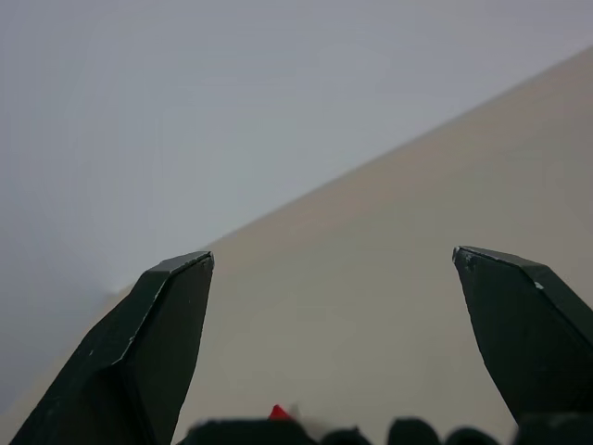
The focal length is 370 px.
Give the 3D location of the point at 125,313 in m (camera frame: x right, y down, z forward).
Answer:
(-0.030, 0.017, 0.066)

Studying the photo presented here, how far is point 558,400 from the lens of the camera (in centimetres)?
6.5

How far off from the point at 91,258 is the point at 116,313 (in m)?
0.860

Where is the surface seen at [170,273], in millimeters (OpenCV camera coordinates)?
(-25, 11, 76)

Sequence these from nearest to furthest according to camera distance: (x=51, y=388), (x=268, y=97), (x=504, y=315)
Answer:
(x=51, y=388) → (x=504, y=315) → (x=268, y=97)

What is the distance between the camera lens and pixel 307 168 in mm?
632

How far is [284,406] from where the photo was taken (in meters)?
0.268

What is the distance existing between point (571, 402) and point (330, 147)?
0.565 meters

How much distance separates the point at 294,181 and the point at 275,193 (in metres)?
0.043

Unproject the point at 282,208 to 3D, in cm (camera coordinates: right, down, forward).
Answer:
(-1.7, -2.5, 64.4)

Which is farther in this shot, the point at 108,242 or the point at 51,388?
the point at 108,242

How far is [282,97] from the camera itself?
1.895ft

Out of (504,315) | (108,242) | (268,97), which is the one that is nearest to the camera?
(504,315)

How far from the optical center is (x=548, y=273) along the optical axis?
0.242 feet

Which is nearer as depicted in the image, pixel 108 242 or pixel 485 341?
pixel 485 341

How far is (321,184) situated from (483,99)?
27.5 cm

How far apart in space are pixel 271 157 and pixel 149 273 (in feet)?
1.867

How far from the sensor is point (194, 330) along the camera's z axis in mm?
86

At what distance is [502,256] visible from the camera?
0.086 m

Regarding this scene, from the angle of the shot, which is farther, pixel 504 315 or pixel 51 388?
pixel 504 315

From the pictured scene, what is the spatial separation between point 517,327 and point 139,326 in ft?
0.246

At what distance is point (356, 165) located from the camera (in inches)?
24.19

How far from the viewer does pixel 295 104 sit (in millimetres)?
580
